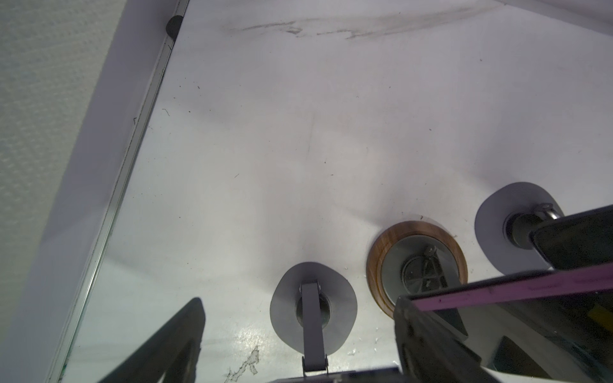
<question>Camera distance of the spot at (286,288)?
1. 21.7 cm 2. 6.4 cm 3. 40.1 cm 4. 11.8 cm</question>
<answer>1</answer>
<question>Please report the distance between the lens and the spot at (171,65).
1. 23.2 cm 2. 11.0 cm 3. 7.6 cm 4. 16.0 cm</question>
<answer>1</answer>
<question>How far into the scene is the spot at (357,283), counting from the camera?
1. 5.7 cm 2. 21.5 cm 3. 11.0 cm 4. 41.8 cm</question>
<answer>2</answer>
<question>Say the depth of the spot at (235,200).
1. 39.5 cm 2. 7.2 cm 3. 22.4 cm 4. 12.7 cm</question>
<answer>3</answer>
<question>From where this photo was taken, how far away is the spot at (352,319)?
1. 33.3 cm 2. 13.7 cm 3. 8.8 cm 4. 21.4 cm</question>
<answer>4</answer>
